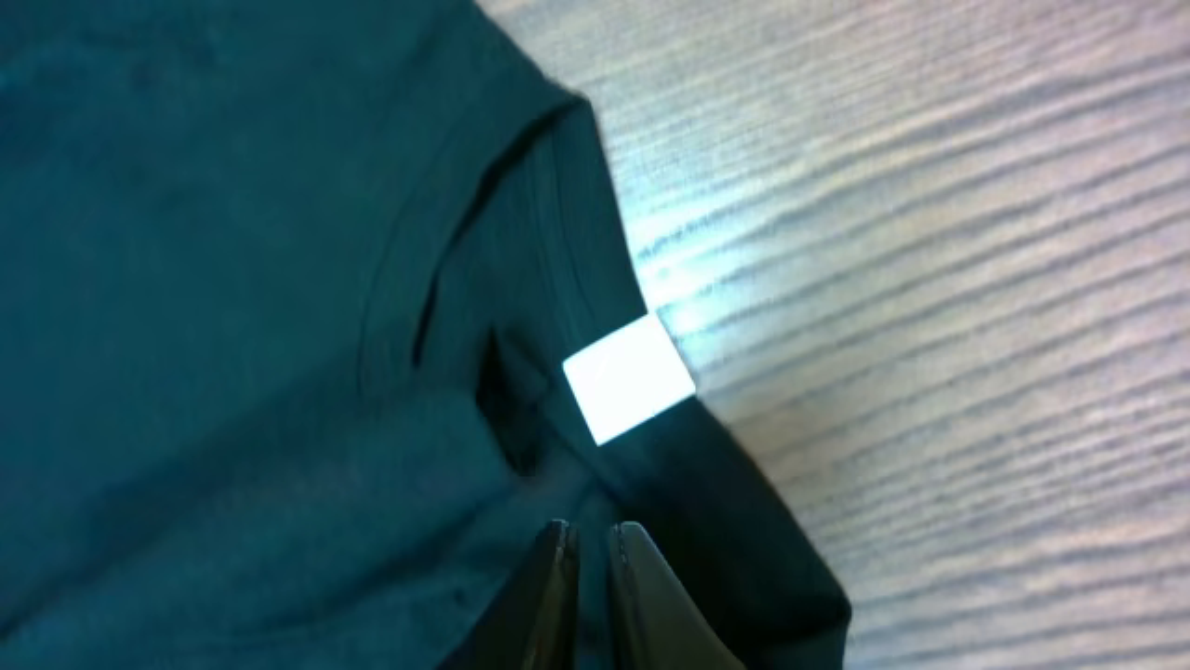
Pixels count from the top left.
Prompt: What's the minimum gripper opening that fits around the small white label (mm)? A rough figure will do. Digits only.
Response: 34

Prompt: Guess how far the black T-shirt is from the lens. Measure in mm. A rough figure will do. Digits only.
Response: 212

